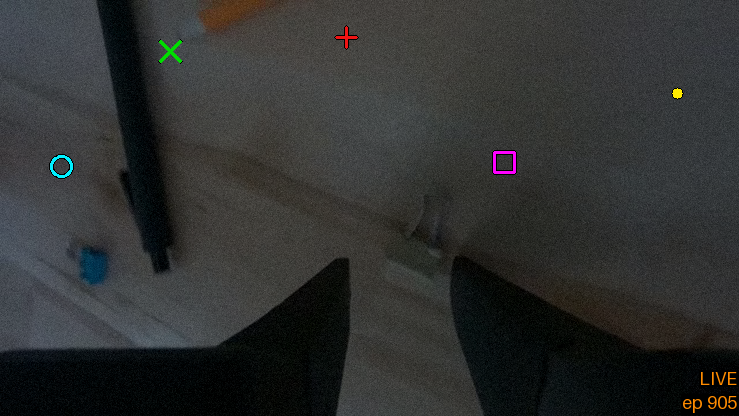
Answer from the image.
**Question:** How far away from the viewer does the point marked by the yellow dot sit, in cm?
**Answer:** 8.7 cm

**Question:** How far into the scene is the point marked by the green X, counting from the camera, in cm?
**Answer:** 13.9 cm

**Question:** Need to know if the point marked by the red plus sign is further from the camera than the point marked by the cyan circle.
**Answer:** Nope

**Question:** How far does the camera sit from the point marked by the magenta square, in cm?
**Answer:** 10.2 cm

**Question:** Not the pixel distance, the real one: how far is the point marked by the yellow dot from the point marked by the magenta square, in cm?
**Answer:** 4.1 cm

